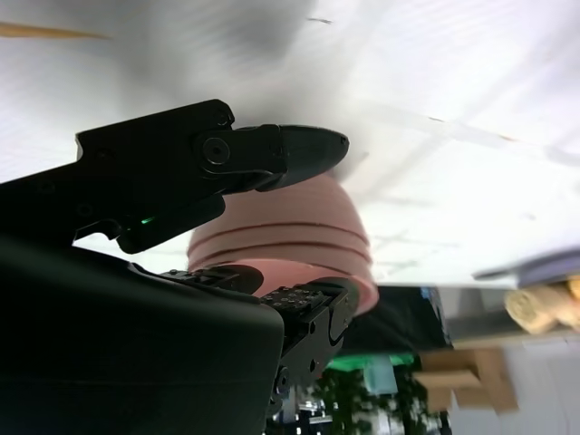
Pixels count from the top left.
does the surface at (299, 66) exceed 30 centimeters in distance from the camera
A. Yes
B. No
B
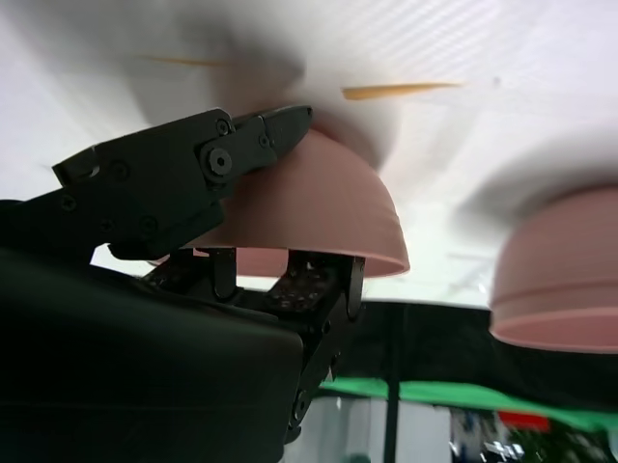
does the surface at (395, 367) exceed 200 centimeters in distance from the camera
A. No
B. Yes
A
